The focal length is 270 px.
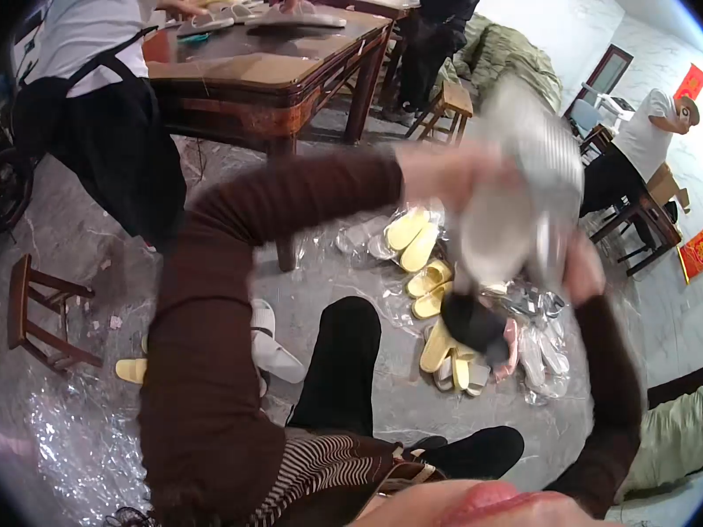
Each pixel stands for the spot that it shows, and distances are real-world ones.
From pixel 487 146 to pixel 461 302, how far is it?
10.10 inches

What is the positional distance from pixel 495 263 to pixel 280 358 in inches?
31.01

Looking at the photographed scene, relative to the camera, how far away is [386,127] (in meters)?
1.777

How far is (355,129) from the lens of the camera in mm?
1490

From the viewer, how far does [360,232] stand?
3.791 feet

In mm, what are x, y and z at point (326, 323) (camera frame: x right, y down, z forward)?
(-54, 132, 584)

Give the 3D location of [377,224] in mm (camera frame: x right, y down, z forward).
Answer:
(114, -174, 1183)

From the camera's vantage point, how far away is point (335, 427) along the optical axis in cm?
43.8

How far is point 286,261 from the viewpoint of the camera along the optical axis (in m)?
1.061

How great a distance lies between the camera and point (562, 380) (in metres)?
0.950

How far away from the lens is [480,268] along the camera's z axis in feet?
0.805

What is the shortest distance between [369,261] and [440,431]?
775mm

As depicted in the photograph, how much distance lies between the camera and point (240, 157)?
154.0cm

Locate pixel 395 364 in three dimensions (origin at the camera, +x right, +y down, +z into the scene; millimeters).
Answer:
(172, 396, 1000)

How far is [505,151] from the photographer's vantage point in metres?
0.241

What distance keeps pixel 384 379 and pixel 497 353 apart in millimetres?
581
